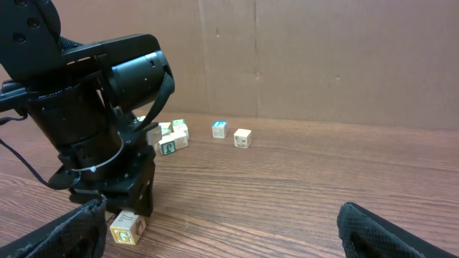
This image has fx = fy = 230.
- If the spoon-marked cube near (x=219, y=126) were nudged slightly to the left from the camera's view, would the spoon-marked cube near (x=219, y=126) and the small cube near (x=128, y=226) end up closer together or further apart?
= closer together
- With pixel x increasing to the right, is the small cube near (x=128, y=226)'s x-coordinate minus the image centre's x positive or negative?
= negative
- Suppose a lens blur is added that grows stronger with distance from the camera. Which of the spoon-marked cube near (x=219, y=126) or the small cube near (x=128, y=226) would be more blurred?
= the spoon-marked cube
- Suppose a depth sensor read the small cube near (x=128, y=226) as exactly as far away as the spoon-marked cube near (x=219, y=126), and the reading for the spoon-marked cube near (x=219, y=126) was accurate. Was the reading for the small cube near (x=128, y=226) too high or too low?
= too high
